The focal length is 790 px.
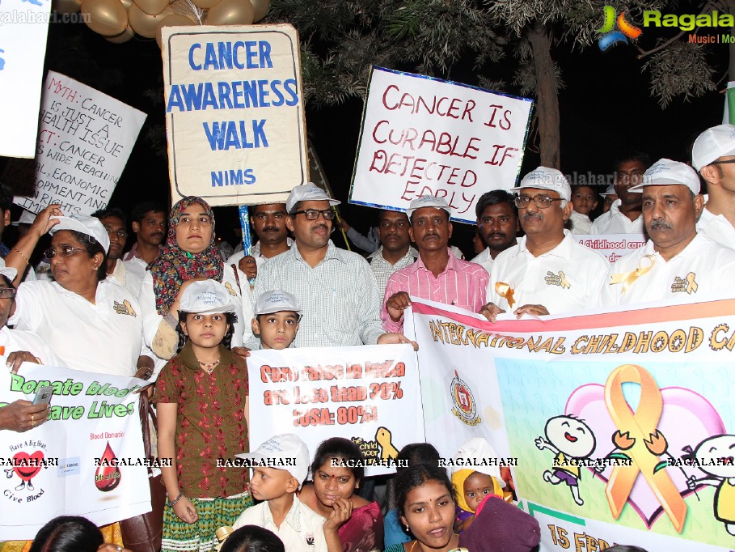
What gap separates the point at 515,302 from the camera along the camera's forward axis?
4.93 m

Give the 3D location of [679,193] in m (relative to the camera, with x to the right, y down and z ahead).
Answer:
(1.66, -0.44, 4.16)

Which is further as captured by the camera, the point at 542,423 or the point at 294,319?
the point at 294,319

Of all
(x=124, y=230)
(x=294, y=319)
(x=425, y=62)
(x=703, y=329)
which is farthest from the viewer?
(x=425, y=62)

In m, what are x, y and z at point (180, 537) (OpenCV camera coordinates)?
(-1.02, 1.42, 4.29)

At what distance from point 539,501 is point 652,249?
1.48 meters

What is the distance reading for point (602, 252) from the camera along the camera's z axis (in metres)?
7.03

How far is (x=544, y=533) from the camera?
13.3ft

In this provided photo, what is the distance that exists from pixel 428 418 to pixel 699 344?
1.87 metres

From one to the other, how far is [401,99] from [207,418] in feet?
11.7

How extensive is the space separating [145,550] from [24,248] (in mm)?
1858

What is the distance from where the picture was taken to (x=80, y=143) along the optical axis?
7833 mm

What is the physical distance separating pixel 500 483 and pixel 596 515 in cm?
59

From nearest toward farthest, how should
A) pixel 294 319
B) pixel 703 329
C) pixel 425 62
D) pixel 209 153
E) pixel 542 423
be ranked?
pixel 703 329 → pixel 542 423 → pixel 294 319 → pixel 209 153 → pixel 425 62

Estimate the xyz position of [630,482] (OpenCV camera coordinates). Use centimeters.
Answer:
(123, 97, 367)

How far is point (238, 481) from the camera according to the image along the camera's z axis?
437 centimetres

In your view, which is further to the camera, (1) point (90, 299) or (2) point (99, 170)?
(2) point (99, 170)

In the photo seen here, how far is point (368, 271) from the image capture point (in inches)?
212

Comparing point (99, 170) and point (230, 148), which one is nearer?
point (230, 148)

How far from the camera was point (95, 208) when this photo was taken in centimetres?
792

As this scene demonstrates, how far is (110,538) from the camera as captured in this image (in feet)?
14.5

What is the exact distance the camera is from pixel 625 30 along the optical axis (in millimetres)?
6758

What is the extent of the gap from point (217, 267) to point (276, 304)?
1.90 feet
